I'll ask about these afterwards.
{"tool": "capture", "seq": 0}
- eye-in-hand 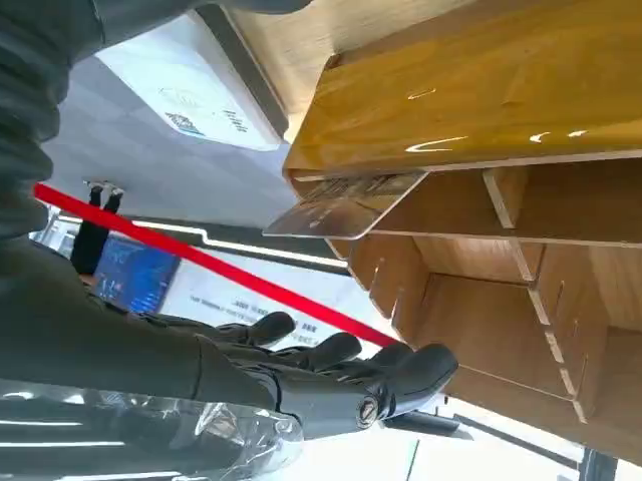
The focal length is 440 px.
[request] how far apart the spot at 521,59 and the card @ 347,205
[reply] About 7.0 centimetres.
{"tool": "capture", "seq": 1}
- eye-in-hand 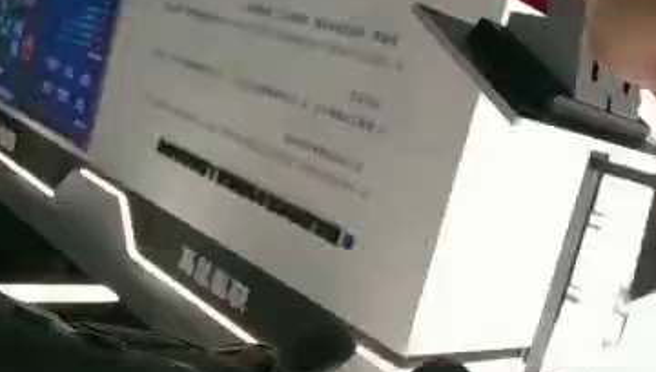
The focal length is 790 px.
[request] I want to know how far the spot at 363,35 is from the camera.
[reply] About 364.8 centimetres.
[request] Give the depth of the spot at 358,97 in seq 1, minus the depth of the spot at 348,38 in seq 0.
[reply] 343.4 centimetres.
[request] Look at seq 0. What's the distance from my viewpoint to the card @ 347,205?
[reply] About 15.0 centimetres.
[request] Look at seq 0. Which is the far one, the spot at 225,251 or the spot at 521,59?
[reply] The spot at 225,251.
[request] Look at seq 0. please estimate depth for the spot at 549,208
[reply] About 13.6 centimetres.
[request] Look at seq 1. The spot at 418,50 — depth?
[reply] About 342.8 centimetres.
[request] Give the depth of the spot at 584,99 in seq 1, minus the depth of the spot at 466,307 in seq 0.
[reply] 97.2 centimetres.
